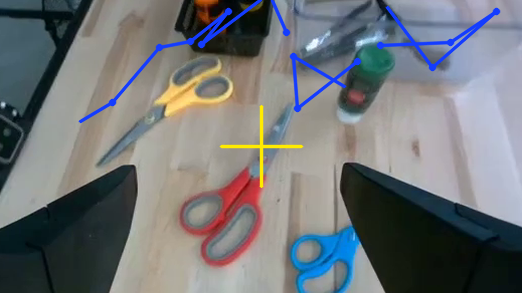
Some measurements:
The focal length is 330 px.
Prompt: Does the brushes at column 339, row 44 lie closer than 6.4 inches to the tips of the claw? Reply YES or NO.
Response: NO

